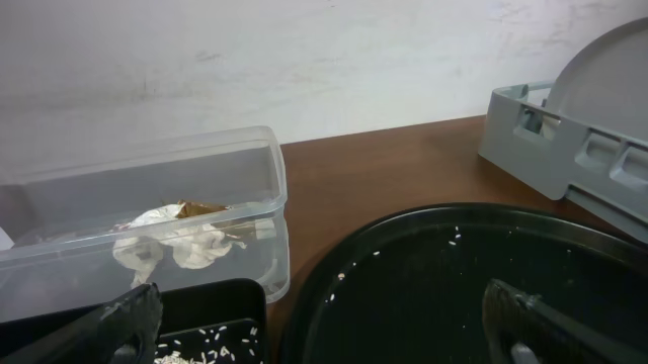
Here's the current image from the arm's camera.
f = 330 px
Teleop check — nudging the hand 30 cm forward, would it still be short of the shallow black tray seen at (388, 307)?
no

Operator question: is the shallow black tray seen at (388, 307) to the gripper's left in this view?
no

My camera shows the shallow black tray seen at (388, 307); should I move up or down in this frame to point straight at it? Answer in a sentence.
The gripper, to aim squarely at the shallow black tray seen at (388, 307), must move in the image down.

